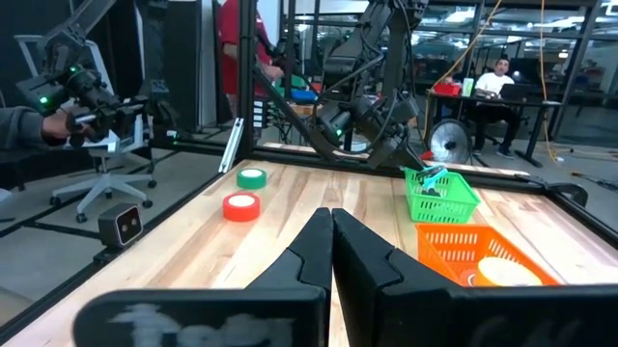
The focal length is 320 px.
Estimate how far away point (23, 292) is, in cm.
142.1
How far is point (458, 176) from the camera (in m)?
0.622
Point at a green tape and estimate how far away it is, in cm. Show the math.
Pixel: (249, 176)
Edge pixels: (237, 179), (266, 179)
Size in pixels = 266 − 237 = 29 px
True size ≈ 5.8 cm
Distance from the camera = focal length × true size / size in pixels = 320 × 5.8 / 29 = 64.0 cm
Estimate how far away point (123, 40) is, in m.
2.635
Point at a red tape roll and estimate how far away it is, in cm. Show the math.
Pixel: (241, 202)
Edge pixels: (223, 207), (260, 207)
Size in pixels = 260 − 223 = 37 px
True size ≈ 5.9 cm
Distance from the camera = focal length × true size / size in pixels = 320 × 5.9 / 37 = 51.0 cm
